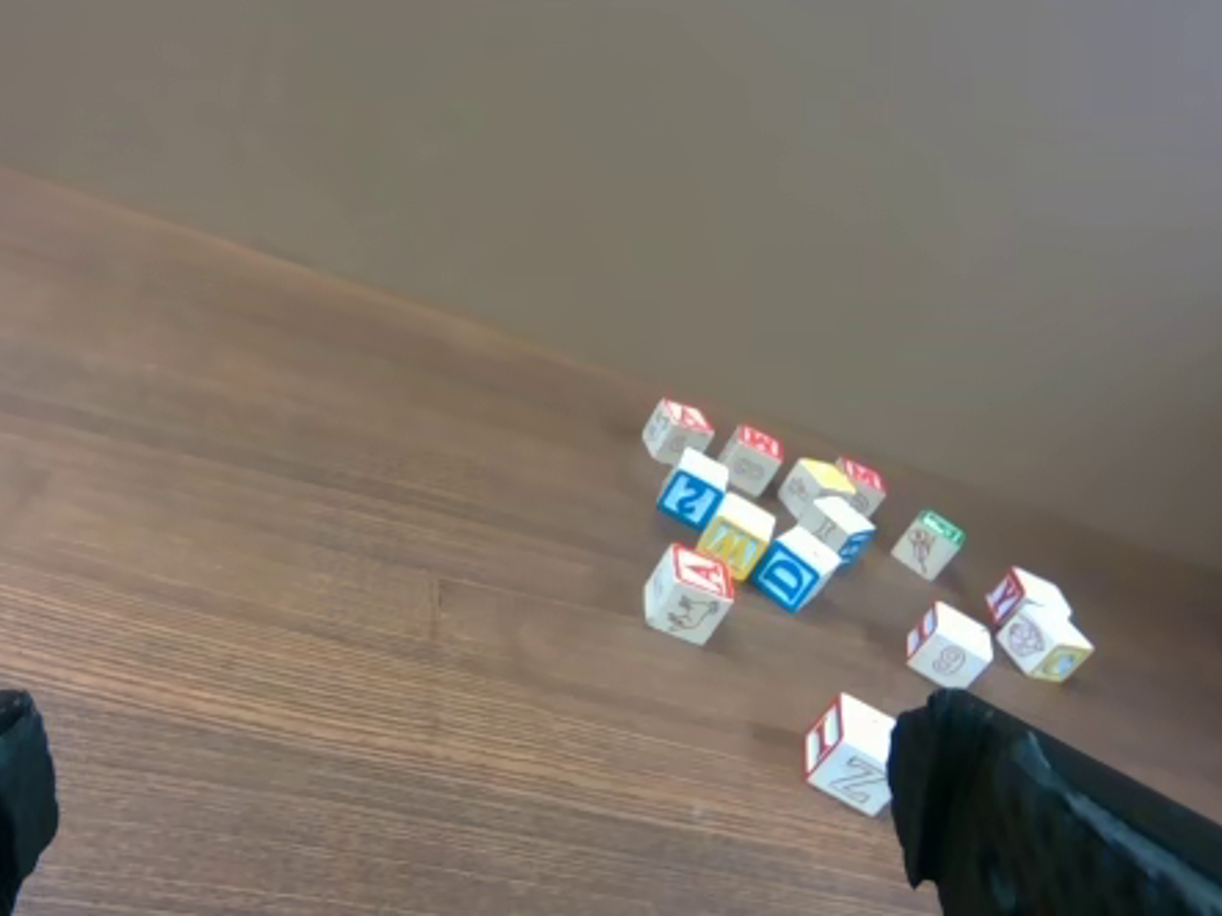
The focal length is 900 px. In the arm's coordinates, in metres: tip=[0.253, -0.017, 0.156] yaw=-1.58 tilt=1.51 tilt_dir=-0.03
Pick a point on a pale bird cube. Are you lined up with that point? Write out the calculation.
Pale bird cube: at (690, 594)
Spot straight below the gripper: below the image
Error right in the image ~ 0.158 m
Error up in the image ~ 0.254 m
Image right, in the arm's axes = (cos(yaw), sin(yaw)) = (cos(-1.58), sin(-1.58)) = (-0.009, -1.000)
Image up, in the arm's axes = (-sin(yaw), cos(yaw)) = (1.000, -0.009)
Move = error right * image right + error up * image up = 0.158 * (-0.009, -1.000) + 0.254 * (1.000, -0.009) = (0.253, -0.160) m
New position = tip + move = (0.253, -0.017) + (0.253, -0.160) = (0.506, -0.177) m
Length of the move = sqrt(0.253**2 + (-0.160)**2) = 0.299 m
Lined up (within 0.02 m)? 0.299 >= 0.02, so no
